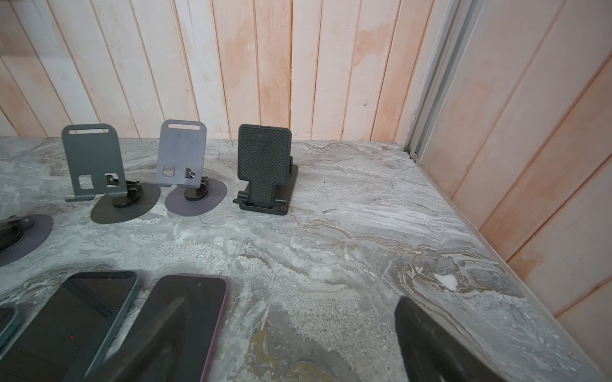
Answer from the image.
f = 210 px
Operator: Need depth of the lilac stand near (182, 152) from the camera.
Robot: approximately 274 mm
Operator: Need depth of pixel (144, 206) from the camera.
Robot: approximately 304 mm
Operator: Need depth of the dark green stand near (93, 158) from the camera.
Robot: approximately 255 mm
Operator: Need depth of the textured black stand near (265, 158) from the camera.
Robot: approximately 277 mm
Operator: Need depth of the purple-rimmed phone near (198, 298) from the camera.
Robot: approximately 199 mm
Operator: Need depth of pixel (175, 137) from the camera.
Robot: approximately 274 mm
